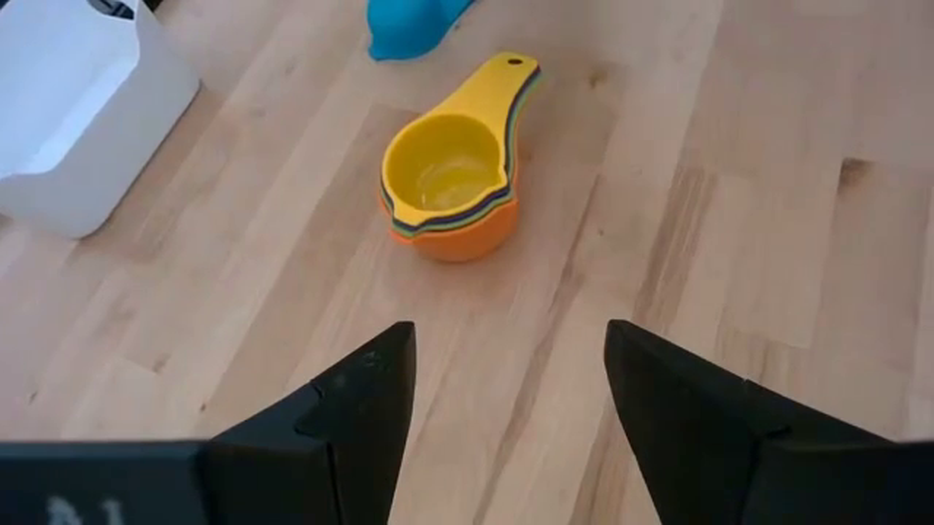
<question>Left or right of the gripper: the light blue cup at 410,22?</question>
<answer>I'd say left.</answer>
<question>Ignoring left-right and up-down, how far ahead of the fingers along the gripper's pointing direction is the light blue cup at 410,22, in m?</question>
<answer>I'd say 0.319 m.</answer>
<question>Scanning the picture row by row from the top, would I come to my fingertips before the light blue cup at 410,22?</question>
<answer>No.</answer>
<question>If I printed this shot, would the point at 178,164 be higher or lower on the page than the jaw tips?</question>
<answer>In the shot, the point at 178,164 appears higher than the jaw tips.</answer>
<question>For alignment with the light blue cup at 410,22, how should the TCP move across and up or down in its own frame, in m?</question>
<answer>Go 0.059 m to the left and 0.110 m up.</answer>
